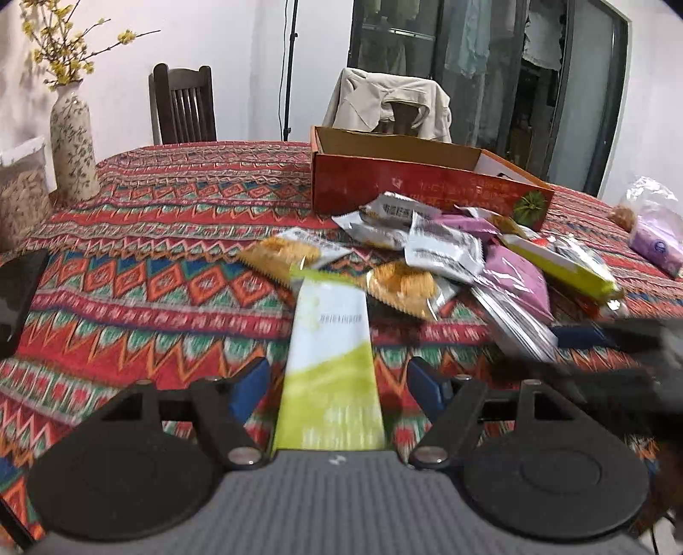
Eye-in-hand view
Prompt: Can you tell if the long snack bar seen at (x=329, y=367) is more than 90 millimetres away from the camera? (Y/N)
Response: Y

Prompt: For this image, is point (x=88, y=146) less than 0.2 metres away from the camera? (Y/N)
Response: N

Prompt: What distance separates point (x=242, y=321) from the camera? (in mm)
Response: 202 millimetres

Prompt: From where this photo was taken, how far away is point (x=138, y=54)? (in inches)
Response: 20.9 inches

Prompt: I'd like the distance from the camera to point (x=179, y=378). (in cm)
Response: 15.8 centimetres

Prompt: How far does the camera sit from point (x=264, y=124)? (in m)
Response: 1.788 metres

